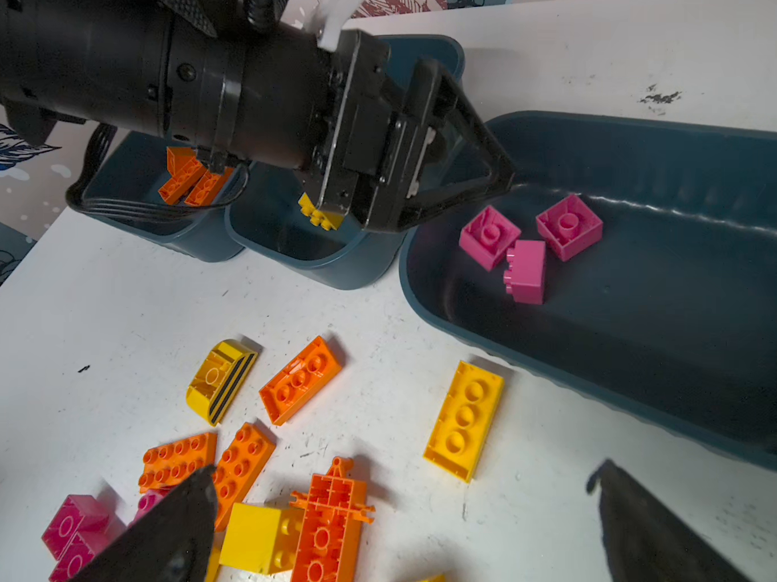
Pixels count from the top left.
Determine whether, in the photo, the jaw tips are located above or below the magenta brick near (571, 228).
below
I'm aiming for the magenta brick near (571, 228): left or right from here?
right
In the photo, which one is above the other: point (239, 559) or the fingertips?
the fingertips
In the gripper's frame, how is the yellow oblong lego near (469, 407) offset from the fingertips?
right 0.042m, down 0.103m, forward 0.124m
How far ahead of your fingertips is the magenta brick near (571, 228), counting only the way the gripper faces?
0.186m
